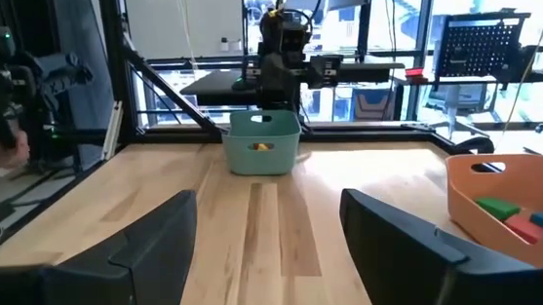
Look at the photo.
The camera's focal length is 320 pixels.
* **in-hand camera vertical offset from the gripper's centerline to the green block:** down: 156 millimeters
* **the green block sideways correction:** right: 315 millimeters
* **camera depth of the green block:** 395 millimeters
